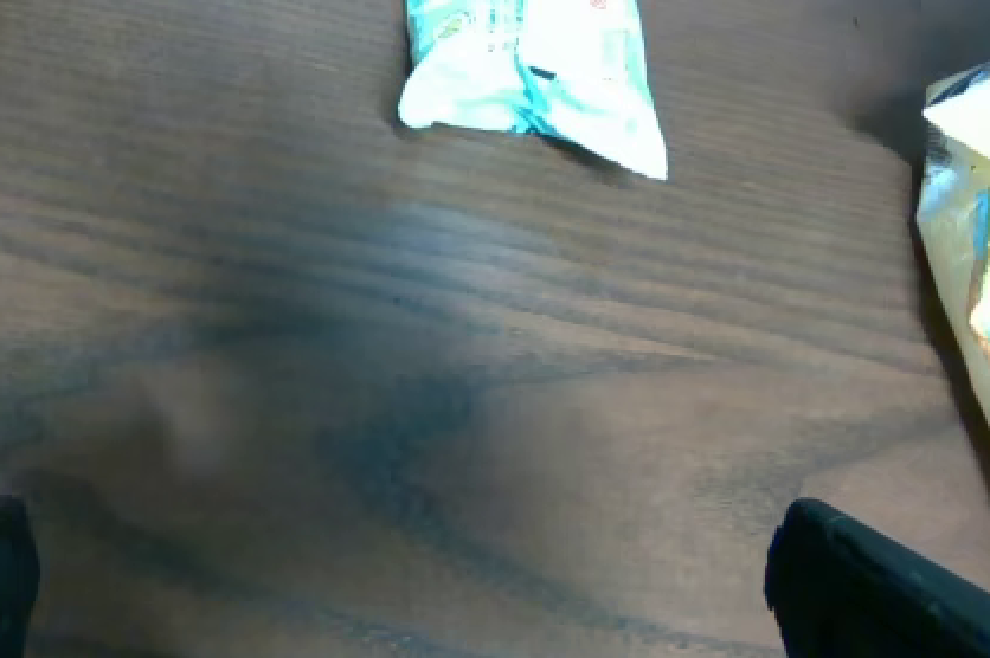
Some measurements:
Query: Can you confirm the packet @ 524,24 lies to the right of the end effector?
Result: Yep.
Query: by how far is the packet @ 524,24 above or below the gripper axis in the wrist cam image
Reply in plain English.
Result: 1.4 inches up.
